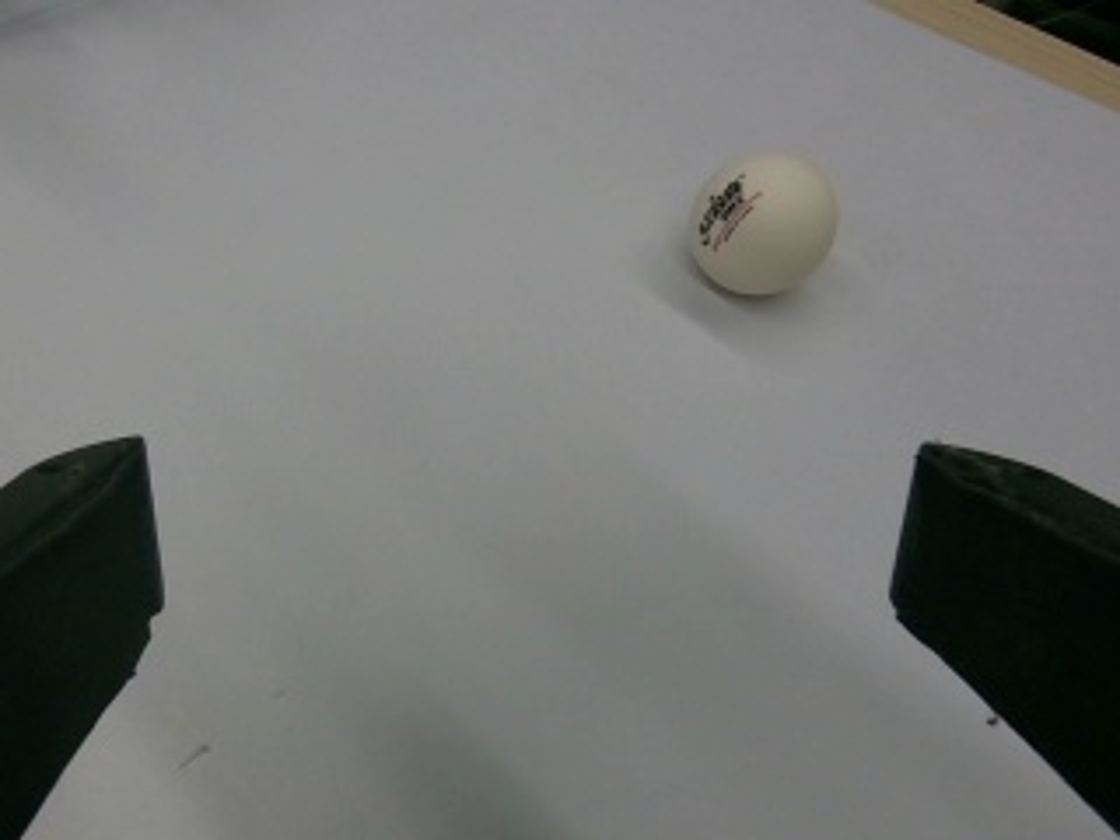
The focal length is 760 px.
How wide does the hand have to open to take the white ball (cm)? Number only. 3.9
